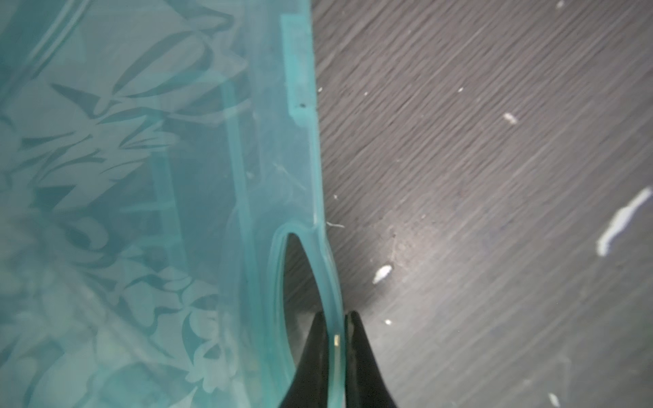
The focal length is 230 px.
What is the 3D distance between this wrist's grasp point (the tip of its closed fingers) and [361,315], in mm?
16

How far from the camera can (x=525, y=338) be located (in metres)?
0.109

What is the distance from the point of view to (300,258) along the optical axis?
0.096 metres

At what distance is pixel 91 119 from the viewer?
0.271ft

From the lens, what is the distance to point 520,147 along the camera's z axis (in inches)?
3.72

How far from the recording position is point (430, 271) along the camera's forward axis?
101 millimetres

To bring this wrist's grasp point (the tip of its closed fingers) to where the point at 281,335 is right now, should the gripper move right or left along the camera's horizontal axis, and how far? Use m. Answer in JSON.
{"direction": "left", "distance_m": 0.021}

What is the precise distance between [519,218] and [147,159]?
15.3 cm

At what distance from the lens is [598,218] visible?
10.2cm

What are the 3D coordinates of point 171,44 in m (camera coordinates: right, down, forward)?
(-0.055, -0.050, 0.079)

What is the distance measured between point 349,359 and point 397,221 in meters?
0.051

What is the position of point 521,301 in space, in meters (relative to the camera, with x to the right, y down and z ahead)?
(0.089, 0.045, 0.106)

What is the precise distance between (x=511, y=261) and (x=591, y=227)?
0.127 feet

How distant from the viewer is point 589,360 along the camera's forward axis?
0.113 metres

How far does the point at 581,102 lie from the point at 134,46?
17.2cm

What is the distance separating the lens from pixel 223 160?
8.7 cm

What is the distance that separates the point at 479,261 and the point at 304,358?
0.083m

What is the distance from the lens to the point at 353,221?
9.6 centimetres

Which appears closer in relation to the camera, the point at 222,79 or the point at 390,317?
the point at 222,79

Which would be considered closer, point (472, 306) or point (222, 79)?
point (222, 79)

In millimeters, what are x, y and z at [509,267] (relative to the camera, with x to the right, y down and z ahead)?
(81, 29, 103)

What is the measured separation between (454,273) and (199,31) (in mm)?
134

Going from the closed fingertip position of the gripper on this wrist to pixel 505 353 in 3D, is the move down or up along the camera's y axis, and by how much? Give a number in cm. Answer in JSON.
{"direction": "down", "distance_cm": 2.0}

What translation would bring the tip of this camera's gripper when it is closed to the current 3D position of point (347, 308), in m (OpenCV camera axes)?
(0.008, -0.005, 0.006)

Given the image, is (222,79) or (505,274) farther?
(505,274)
